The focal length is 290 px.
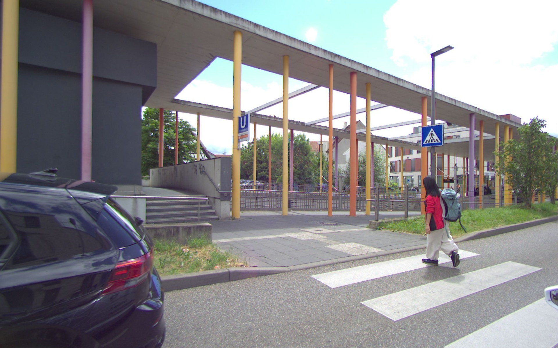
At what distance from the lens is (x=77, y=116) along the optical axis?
8.23 meters

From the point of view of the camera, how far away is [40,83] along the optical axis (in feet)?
25.3

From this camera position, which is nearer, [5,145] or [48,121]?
[5,145]

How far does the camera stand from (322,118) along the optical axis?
23.3 m

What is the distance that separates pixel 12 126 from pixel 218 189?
5.17m

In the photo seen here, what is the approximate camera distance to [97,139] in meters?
8.47

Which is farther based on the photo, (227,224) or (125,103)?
(125,103)

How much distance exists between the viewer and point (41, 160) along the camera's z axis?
25.6ft

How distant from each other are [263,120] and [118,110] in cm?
1637

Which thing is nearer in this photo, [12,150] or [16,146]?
[12,150]

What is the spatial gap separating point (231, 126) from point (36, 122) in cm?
531

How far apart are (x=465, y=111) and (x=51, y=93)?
22257mm

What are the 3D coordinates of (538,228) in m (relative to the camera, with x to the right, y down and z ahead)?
(7.84, 1.53, 8.70)

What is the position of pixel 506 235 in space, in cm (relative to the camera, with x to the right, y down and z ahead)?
(607, 152, 770)

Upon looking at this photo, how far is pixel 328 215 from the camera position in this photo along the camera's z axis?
38.9 ft

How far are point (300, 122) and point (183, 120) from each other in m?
13.8

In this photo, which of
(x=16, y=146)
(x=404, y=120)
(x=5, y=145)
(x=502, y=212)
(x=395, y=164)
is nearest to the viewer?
(x=5, y=145)

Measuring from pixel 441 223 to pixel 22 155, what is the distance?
1002 centimetres

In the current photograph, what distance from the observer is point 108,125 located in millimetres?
8623

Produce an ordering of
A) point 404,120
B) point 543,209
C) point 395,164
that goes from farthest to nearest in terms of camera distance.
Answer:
1. point 395,164
2. point 404,120
3. point 543,209

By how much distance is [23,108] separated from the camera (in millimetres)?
7550

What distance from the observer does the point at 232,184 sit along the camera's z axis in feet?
32.1

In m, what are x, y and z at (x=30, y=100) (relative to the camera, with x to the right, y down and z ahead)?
(-6.67, -1.93, 7.61)
